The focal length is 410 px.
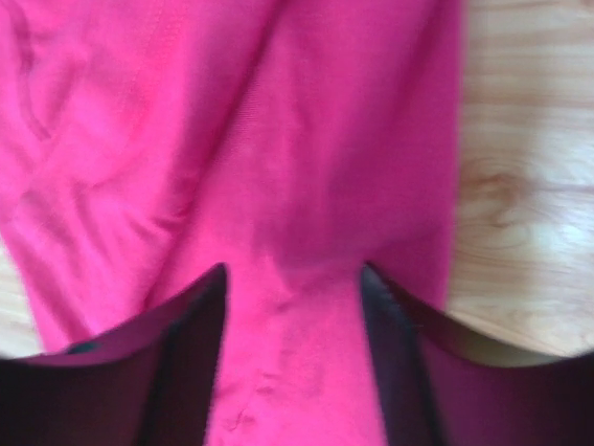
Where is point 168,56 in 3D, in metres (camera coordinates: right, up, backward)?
(-0.047, 0.061, -0.146)

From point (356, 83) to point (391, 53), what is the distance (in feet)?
0.043

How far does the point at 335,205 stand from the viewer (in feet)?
0.458

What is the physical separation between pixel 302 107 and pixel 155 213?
78 mm

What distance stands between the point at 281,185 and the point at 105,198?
8.7cm

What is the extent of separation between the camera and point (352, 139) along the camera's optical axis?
12.9 cm

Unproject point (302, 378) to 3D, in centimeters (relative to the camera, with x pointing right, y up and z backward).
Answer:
(0.3, -7.0, -18.5)

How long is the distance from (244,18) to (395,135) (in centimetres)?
6.1

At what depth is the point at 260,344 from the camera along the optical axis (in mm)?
180

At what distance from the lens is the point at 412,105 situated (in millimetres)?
120

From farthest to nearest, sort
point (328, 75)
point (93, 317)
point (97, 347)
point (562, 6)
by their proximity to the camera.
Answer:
point (93, 317) → point (328, 75) → point (562, 6) → point (97, 347)

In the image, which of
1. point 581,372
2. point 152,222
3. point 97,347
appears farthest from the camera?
point 152,222

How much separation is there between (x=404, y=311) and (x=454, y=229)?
1.97 inches

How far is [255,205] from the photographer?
0.154 m

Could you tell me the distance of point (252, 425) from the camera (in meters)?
0.208

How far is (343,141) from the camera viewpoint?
0.426ft

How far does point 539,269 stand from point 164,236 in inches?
5.54

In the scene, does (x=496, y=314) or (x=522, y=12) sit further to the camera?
(x=496, y=314)

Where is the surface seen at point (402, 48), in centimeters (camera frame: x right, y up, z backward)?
(3.0, 5.0, -11.4)

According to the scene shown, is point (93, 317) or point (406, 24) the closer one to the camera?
point (406, 24)

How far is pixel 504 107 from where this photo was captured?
0.113m

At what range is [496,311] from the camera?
0.455 ft

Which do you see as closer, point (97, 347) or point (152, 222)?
point (97, 347)
